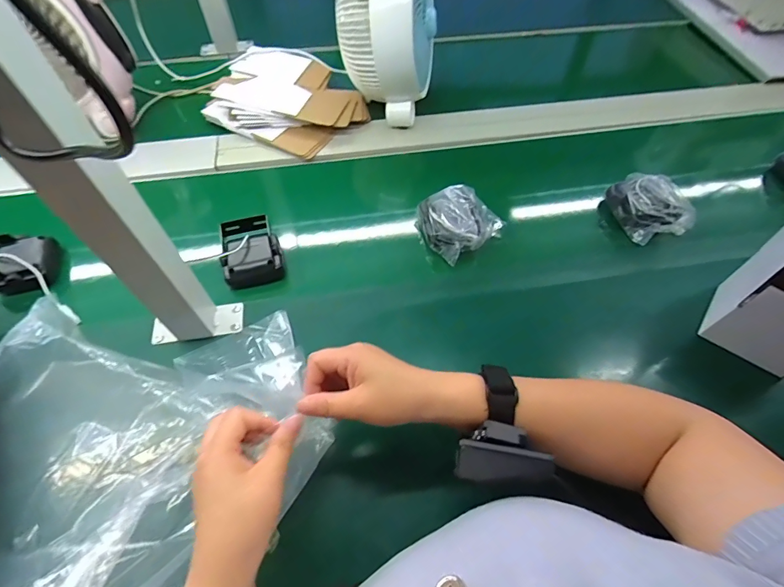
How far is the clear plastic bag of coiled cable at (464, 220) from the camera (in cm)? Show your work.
Opposite edges: (424, 243), (484, 203)
Physical size ≈ 9.6 cm
Size in the image = √((484 - 424)² + (243 - 203)²) = 72 px
Focal length ≈ 400 px
Distance = focal length × physical size / size in the image = 400 × 9.6 / 72 = 53.3 cm
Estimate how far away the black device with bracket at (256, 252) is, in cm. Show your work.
Opposite edges: (244, 218), (258, 285)
Physical size ≈ 8.9 cm
Size in the image = √((258 - 244)² + (285 - 218)²) = 68 px
Distance = focal length × physical size / size in the image = 400 × 8.9 / 68 = 52.4 cm
